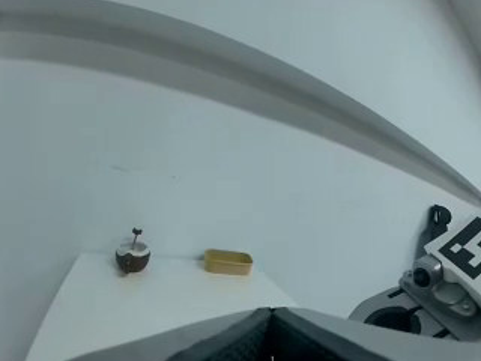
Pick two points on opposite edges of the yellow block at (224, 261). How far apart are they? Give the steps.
Physical span ≈ 17.8 cm
Endpoints: (200, 259), (251, 265)
Span in the image = sqrt((251 - 200)^2 + (265 - 259)^2) = 51 px
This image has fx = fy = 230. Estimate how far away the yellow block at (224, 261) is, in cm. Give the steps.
Distance = focal length * physical span / span in the image = 230 * 17.8 / 51 = 80.3 cm
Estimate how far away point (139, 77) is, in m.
0.635
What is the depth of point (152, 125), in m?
0.684
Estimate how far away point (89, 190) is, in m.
0.615
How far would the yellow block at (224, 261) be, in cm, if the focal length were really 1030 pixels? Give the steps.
Distance = focal length * physical span / span in the image = 1030 * 17.8 / 51 = 359.5 cm
